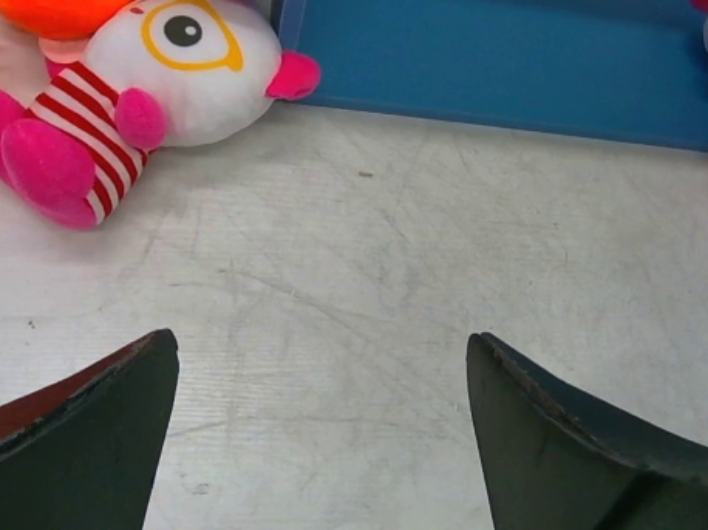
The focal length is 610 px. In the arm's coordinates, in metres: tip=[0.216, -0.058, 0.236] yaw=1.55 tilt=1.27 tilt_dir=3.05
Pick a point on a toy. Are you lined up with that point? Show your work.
Toy: pixel (187, 65)
Where the gripper would land if lowered vertically: (253, 439)
Error right in the image ≈ -0.054 m
Error up in the image ≈ 0.185 m
Image right, in the arm's axes = (cos(yaw), sin(yaw)) = (cos(1.55), sin(1.55)) = (0.021, 1.000)
Image up, in the arm's axes = (-sin(yaw), cos(yaw)) = (-1.000, 0.021)
Move = error right × image right + error up × image up = -0.054 × (0.021, 1.000) + 0.185 × (-1.000, 0.021) = (-0.186, -0.050) m
New position = tip + move = (0.216, -0.058) + (-0.186, -0.050) = (0.030, -0.108) m
Length of the move = √((-0.186)² + (-0.050)²) = 0.193 m
Lined up (within 0.02 m)? 0.193 ≥ 0.02, so no
